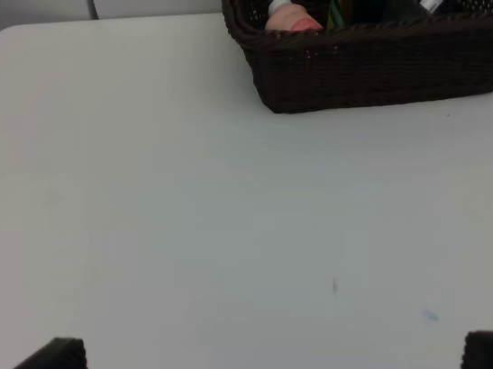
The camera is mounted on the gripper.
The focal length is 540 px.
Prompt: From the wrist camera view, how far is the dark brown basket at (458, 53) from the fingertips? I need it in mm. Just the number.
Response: 410

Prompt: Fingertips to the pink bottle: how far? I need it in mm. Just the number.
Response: 428

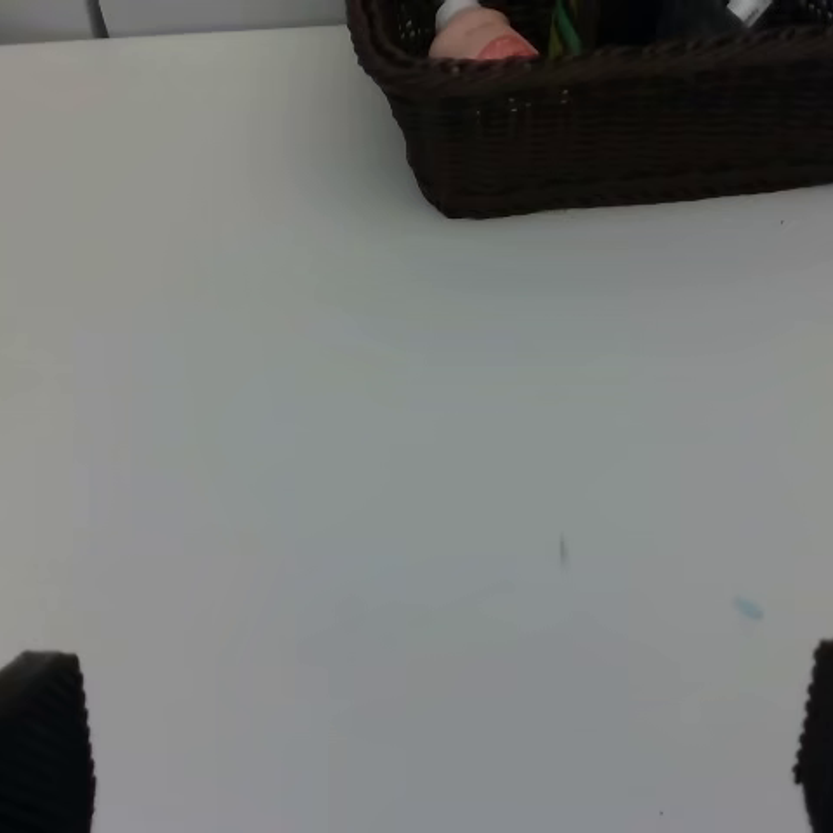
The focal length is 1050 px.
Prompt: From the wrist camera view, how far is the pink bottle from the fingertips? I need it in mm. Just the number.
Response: 422

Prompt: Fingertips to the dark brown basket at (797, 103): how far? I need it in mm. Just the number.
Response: 409

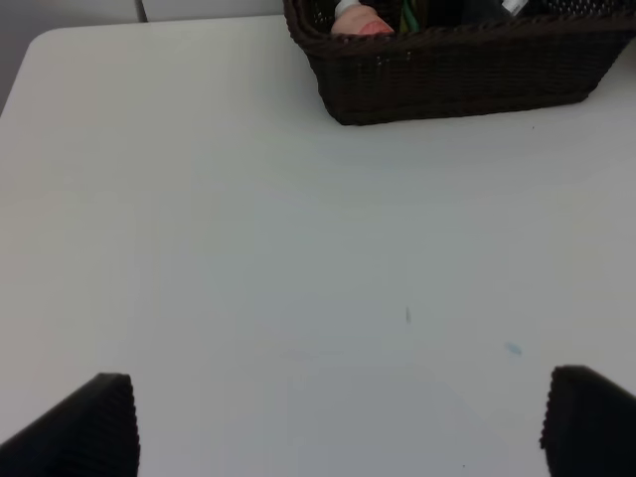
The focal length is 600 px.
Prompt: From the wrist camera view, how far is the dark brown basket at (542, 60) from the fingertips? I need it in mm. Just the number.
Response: 410

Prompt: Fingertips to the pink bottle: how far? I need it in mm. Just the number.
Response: 423

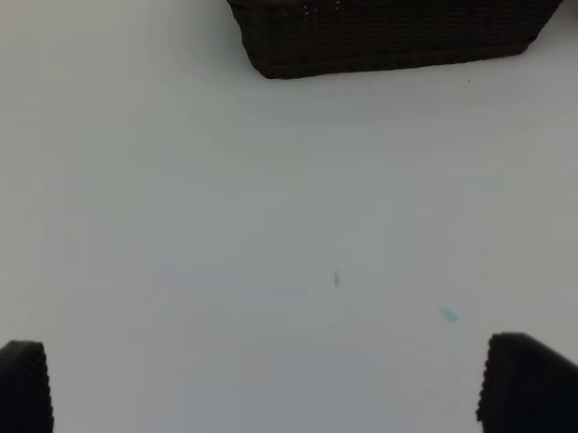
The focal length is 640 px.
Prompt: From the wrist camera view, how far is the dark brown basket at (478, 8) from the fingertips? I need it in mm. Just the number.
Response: 409

